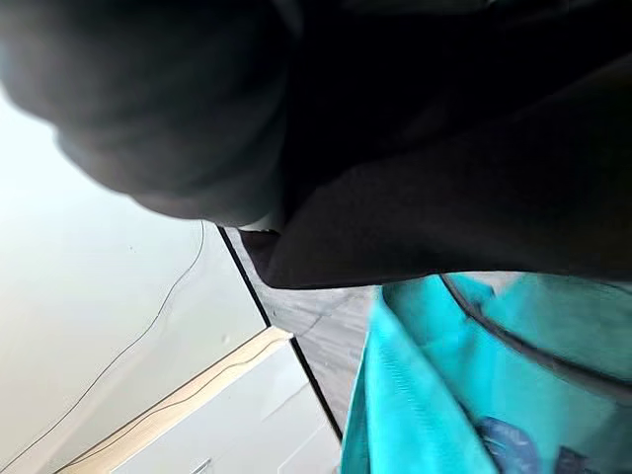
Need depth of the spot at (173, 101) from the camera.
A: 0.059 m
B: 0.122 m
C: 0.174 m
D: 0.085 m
A
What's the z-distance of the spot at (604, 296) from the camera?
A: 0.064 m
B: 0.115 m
B
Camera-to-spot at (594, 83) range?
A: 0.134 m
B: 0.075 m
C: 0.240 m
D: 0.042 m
B
